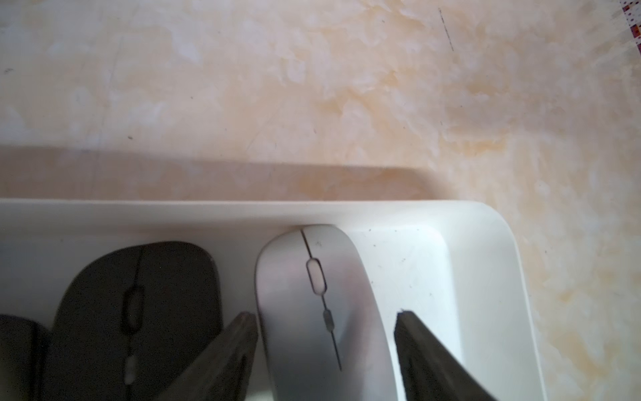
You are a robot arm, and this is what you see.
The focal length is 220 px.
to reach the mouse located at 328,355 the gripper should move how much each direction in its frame Right: 0.2 cm, down: 1.7 cm, back: 0.2 cm.
